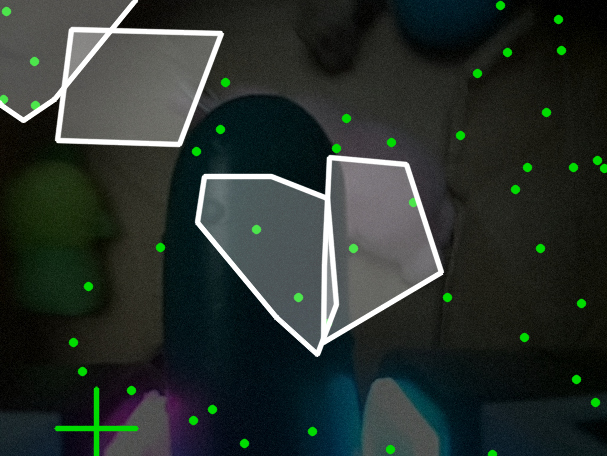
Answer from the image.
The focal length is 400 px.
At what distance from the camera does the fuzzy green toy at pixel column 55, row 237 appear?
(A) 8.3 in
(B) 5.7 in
(B) 5.7 in

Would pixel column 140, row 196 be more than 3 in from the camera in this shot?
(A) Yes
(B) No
(A) Yes

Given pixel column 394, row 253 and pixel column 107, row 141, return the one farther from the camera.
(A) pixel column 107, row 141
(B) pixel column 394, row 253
(A) pixel column 107, row 141

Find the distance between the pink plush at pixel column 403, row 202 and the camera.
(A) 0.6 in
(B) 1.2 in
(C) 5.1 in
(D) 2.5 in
(C) 5.1 in

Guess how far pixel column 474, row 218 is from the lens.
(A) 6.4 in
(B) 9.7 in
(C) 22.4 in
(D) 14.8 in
(A) 6.4 in

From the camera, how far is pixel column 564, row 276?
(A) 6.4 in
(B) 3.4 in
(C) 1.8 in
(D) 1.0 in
(A) 6.4 in

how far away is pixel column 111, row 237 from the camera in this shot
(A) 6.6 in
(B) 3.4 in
(A) 6.6 in

